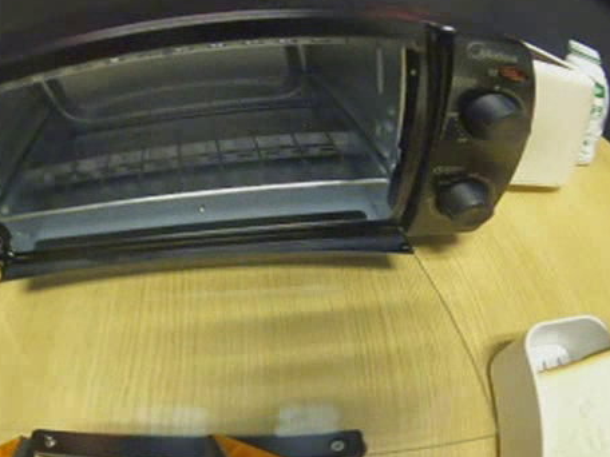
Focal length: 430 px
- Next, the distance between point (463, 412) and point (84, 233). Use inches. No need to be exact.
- It's about 12 in.
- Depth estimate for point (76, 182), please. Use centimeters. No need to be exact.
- I'd estimate 33 cm.
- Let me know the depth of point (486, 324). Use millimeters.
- Looks like 293 mm.
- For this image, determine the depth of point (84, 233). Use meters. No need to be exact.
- Depth: 0.28 m.
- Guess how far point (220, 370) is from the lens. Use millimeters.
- I'd say 248 mm.
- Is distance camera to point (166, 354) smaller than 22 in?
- yes
